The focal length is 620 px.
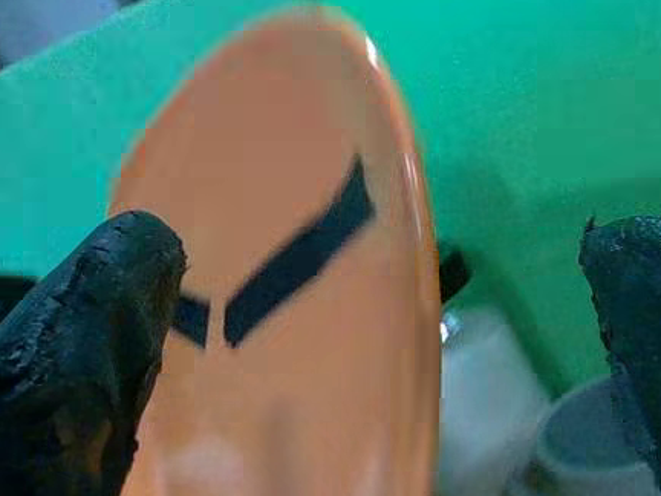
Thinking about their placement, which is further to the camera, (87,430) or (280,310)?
(280,310)

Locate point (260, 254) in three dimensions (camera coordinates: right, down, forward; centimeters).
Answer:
(-2.6, 0.2, 22.9)

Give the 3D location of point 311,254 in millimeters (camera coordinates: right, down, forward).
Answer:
(-6, 2, 207)

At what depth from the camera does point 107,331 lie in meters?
0.075

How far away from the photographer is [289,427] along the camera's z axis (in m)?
0.199

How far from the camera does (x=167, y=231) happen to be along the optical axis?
100 mm

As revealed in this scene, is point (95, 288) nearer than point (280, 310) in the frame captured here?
Yes

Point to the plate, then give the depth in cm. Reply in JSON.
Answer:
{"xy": [296, 417], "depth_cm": 19.7}

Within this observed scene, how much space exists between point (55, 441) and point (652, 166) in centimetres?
31.3

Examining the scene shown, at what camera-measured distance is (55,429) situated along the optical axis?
0.065 meters

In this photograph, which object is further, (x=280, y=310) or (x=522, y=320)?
(x=522, y=320)

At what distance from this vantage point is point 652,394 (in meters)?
0.084

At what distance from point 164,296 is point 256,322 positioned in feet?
0.440

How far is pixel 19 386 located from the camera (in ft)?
0.205

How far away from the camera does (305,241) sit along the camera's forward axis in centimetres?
21.1

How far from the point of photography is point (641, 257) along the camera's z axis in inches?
3.28
